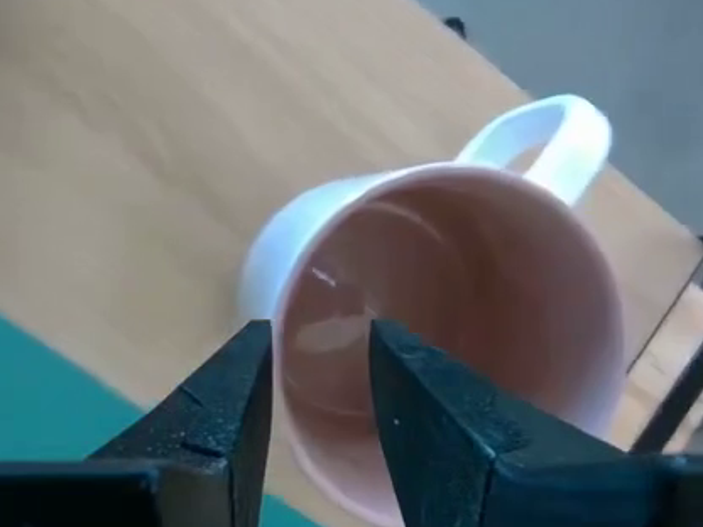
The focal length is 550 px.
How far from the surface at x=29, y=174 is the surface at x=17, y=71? 3.8 centimetres or so.
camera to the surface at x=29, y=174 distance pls It's roughly 19.0 centimetres from the lens.
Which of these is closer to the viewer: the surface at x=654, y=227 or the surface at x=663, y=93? The surface at x=654, y=227.
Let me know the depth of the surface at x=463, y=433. The camera is 6.7 centimetres from the surface at x=463, y=433.
